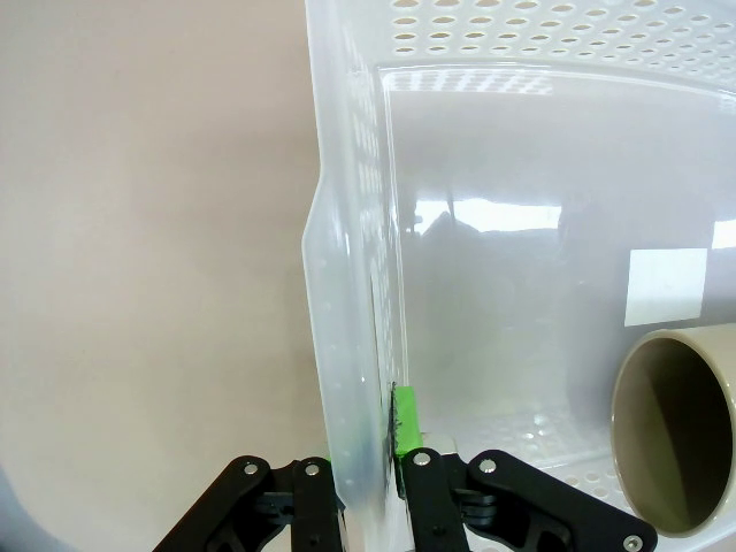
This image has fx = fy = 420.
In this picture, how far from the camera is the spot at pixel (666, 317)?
159 mm.
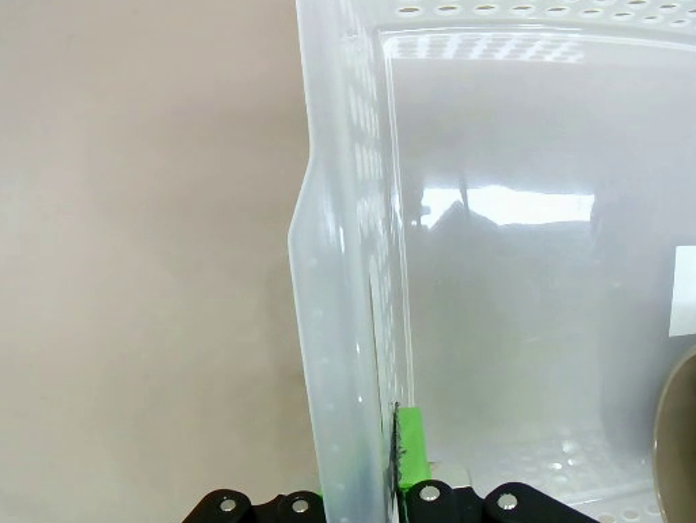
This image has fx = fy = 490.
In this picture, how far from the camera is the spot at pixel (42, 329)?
208 mm.
